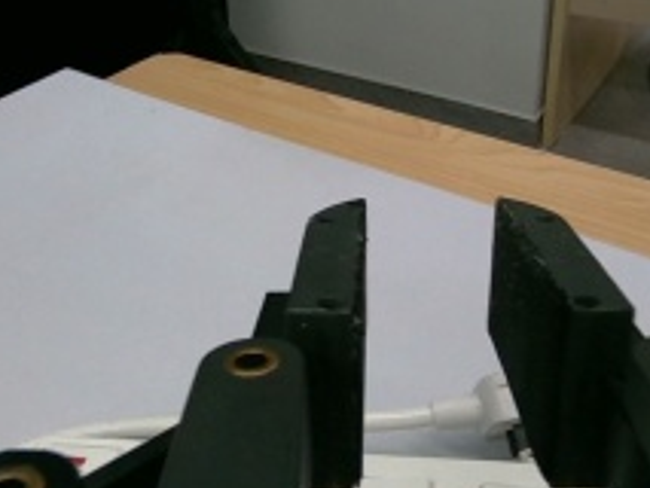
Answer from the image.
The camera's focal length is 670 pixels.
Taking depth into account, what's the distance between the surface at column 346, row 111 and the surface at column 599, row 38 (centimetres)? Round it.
132 centimetres
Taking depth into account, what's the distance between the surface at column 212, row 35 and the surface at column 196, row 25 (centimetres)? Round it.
4 centimetres
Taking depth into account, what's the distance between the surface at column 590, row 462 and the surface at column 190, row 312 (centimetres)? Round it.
25 centimetres
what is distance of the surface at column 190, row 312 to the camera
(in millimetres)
313 millimetres
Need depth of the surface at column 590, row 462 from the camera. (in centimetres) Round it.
8 centimetres
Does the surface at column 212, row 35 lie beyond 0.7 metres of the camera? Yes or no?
Yes
